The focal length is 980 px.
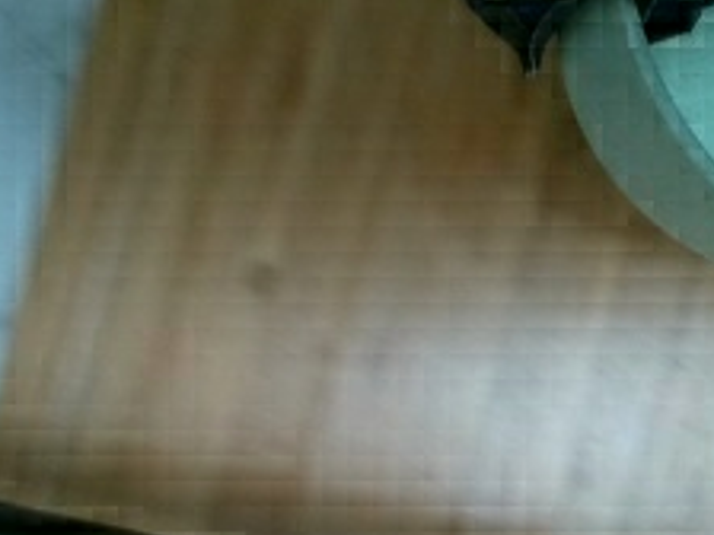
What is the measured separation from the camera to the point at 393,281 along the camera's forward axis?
0.262 m

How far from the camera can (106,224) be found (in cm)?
26.9

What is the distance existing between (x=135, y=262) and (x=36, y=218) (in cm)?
3.0

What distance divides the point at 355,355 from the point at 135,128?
86 mm

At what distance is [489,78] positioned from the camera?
26.1cm

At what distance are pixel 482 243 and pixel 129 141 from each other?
10.0cm

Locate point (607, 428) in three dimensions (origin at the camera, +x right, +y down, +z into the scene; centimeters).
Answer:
(6.5, 4.2, 25.6)

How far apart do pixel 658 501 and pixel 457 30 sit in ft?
0.441

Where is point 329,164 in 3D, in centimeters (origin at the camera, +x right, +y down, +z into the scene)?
(-0.7, -2.8, 26.4)

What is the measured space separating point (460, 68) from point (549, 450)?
0.104 m

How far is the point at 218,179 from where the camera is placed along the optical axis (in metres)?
0.267

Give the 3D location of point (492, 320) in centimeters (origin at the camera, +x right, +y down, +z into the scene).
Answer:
(3.6, 1.4, 26.0)

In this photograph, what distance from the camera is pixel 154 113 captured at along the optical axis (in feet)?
0.880

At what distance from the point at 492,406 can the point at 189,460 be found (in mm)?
82

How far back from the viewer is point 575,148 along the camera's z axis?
0.259 m

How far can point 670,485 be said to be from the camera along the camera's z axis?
0.835ft

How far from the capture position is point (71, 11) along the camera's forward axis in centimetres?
28.9

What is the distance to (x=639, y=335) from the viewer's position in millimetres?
256
